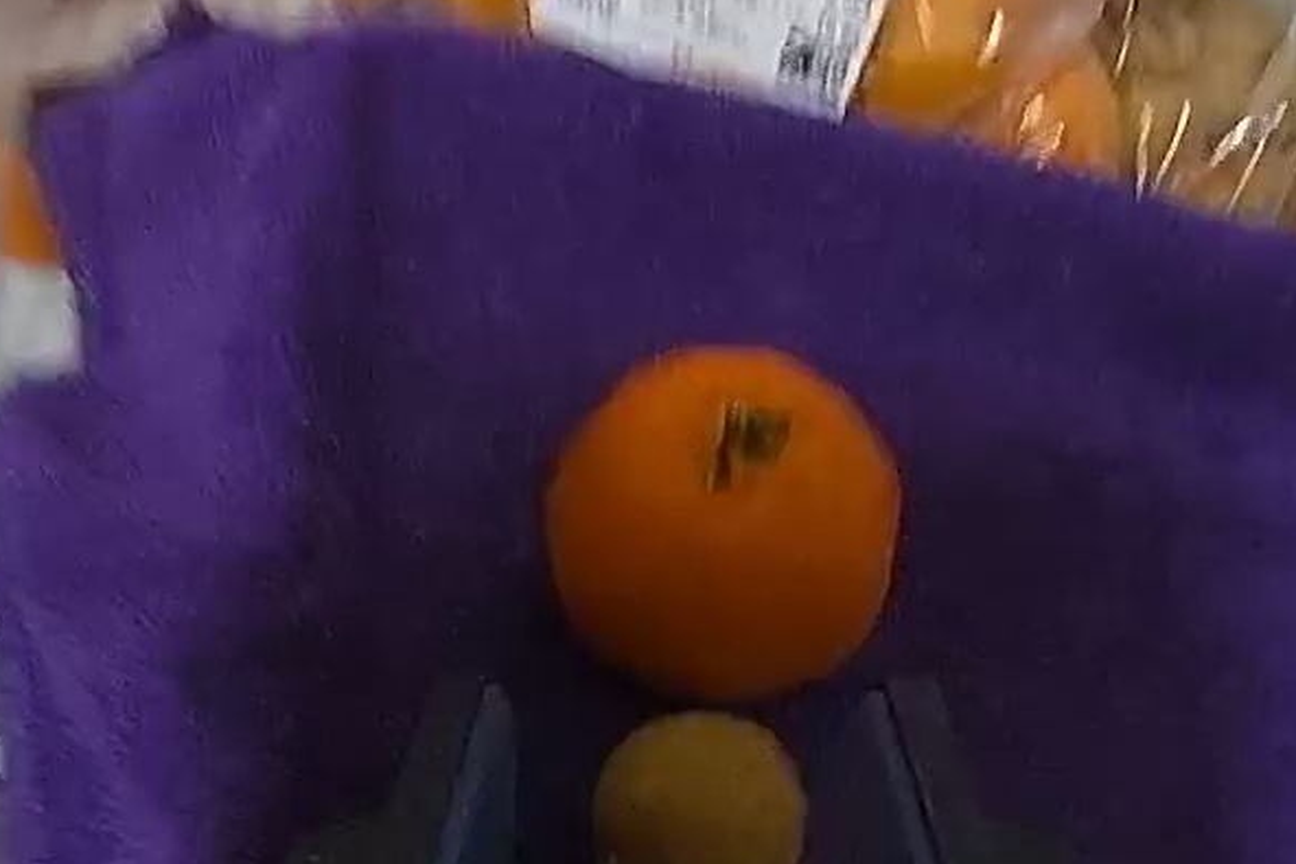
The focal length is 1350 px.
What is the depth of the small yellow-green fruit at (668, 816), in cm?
14.5
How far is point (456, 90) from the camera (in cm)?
17.0
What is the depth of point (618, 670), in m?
0.160
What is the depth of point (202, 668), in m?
0.115
